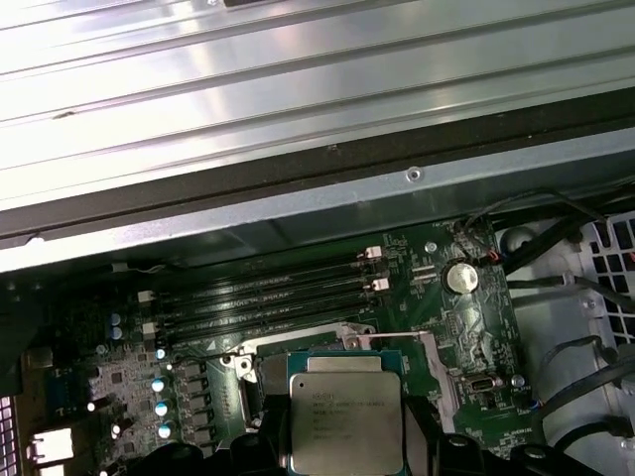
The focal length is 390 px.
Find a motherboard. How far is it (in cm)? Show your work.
Pixel: (173, 354)
Edge pixels: (54, 357), (518, 336)
Apparent size = √((518 − 54)² + (357 − 336)²) = 464 px
Physical size ≈ 29.6 cm
Distance from the camera = focal length × physical size ÷ apparent size = 390 × 29.6 ÷ 464 = 24.9 cm
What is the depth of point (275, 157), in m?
0.12
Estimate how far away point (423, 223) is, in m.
0.26
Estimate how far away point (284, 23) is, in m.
0.31
